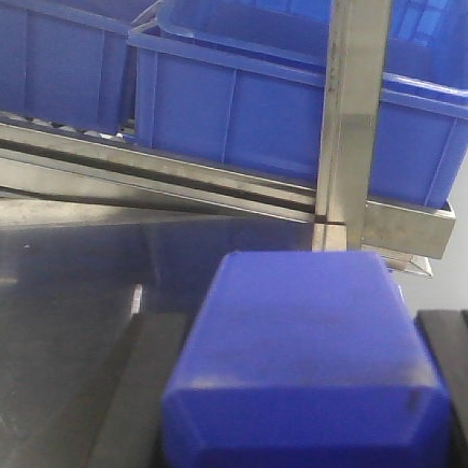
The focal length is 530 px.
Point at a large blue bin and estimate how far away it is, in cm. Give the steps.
Location: (307, 377)
Opposite edges: (176, 365), (435, 365)
Apparent size = 435 − 176 = 259 px
True size ≈ 4.0 cm
Depth = focal length × true size ÷ apparent size = 530 × 4.0 ÷ 259 = 8.2 cm
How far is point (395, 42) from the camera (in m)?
0.999
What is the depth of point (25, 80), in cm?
74.3
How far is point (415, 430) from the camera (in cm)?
7.2
